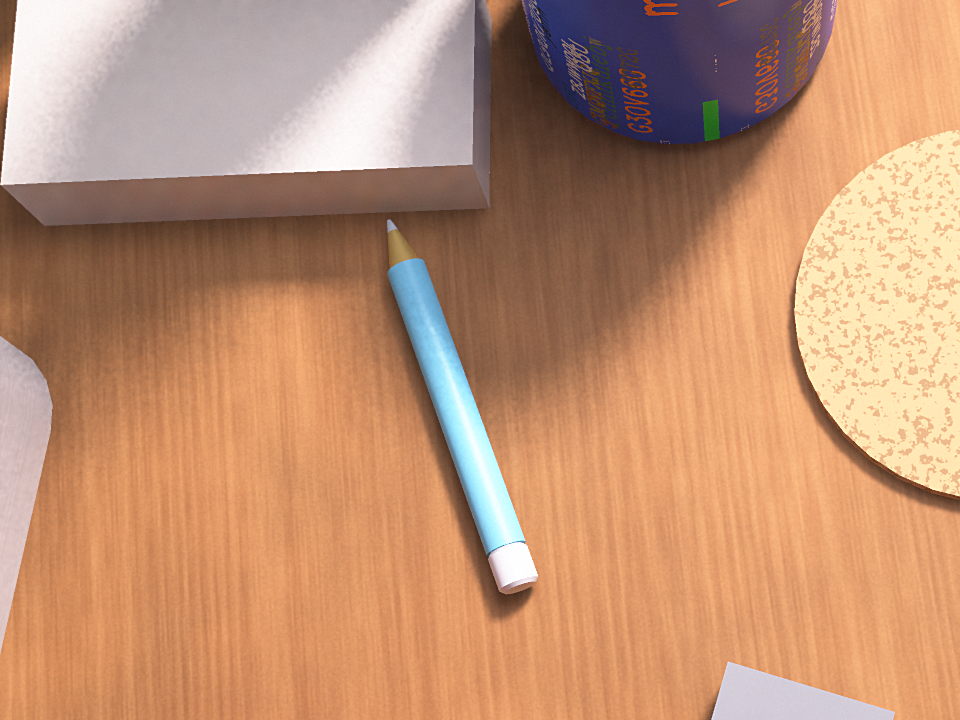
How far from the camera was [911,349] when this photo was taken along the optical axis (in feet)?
1.419

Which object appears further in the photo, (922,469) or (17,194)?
(17,194)

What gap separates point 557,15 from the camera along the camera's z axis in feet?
1.342

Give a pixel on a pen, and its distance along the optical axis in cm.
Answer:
(459, 418), 43.8 cm

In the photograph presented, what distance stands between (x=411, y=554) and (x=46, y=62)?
157mm

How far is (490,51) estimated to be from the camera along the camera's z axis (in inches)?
18.64

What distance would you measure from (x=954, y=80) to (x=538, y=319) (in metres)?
0.121

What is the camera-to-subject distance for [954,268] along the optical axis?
0.437 meters

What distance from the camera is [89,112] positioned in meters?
0.453

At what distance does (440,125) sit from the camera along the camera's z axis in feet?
1.439

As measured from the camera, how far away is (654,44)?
0.400m

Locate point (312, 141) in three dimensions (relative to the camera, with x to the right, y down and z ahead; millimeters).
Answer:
(-41, -54, 442)

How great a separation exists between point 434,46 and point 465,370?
8.1cm

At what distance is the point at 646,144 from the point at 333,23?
85 mm

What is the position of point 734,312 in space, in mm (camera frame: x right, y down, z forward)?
(63, -12, 446)

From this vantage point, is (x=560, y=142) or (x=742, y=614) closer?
(x=742, y=614)

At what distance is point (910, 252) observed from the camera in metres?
0.439
